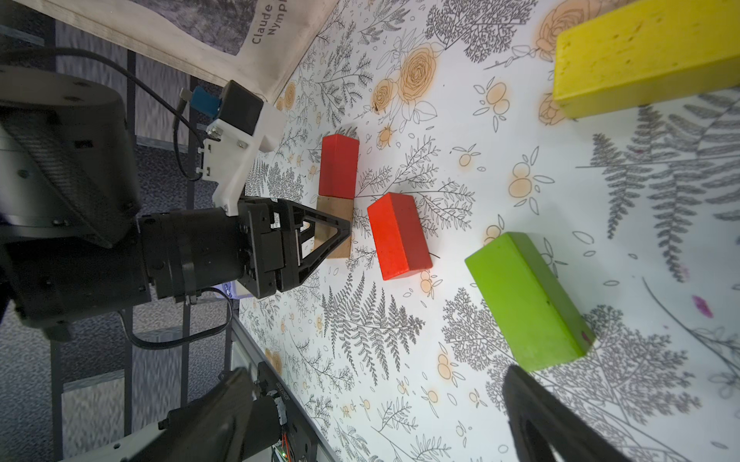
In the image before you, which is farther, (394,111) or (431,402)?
(394,111)

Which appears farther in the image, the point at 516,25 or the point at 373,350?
the point at 373,350

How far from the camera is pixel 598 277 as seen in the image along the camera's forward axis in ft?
0.429

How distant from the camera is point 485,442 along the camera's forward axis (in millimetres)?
172

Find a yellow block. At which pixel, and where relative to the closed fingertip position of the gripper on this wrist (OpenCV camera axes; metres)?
[640,56], offset (0.104, -0.115, 0.006)

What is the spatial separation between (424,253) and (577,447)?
147mm

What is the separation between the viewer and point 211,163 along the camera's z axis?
19.8cm

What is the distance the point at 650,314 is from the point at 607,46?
112 mm

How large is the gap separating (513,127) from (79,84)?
23.5 cm

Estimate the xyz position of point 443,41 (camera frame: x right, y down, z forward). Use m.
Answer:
(0.054, -0.139, 0.201)

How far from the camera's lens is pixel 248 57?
352 mm

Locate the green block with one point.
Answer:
[525,299]

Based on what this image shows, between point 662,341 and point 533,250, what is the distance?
6.1cm

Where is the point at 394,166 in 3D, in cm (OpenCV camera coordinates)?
(1.9, -5.7, 23.7)

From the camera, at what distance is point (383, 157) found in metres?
0.249

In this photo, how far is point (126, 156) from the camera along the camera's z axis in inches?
5.59

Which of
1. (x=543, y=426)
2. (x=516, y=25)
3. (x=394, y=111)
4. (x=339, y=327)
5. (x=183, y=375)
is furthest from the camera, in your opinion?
(x=183, y=375)

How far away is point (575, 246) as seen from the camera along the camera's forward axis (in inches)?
5.45

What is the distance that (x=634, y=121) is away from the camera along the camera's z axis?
0.123m
